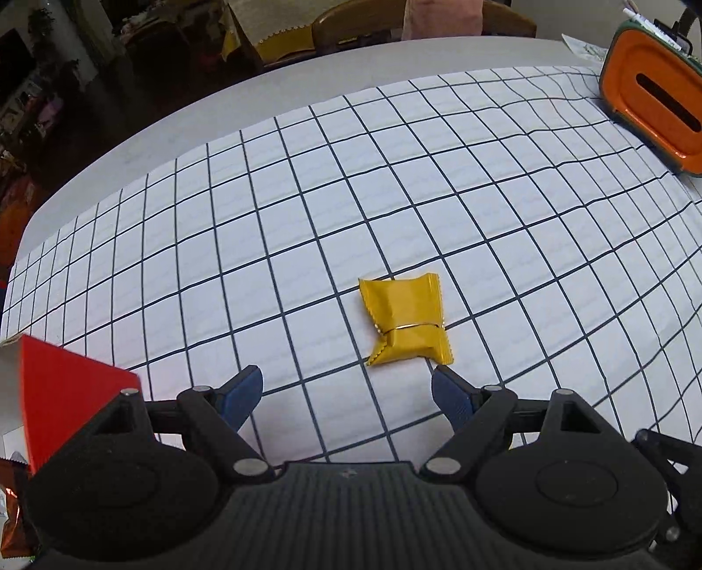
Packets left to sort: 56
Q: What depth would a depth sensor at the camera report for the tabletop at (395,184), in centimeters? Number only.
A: 24.8
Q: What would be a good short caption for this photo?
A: Small yellow packet on a grid-patterned table
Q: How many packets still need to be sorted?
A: There are 56 packets left to sort.
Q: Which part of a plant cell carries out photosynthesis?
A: The chloroplast
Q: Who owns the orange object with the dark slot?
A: The photo can't show that.
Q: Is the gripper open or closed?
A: Open
